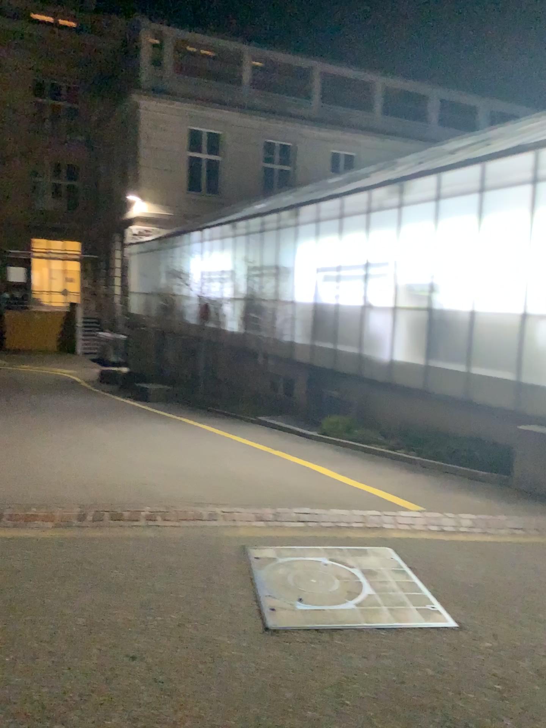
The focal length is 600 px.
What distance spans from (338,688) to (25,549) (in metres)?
2.33

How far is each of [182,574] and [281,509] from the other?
136 cm

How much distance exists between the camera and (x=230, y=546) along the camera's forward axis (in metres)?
4.27

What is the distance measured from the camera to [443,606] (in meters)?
3.59

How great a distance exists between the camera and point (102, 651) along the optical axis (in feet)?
9.61

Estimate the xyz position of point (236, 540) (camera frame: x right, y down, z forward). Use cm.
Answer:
(-26, 134, 438)

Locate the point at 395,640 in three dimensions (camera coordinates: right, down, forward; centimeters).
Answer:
(65, 149, 317)

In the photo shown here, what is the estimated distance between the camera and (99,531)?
435 centimetres

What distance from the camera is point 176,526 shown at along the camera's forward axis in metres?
4.55

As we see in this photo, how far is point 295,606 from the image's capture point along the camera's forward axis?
3457 mm

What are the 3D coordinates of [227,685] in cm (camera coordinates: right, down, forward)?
(-20, 149, 272)

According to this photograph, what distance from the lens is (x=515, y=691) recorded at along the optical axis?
110 inches

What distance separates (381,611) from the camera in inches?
136

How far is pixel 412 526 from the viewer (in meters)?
4.83
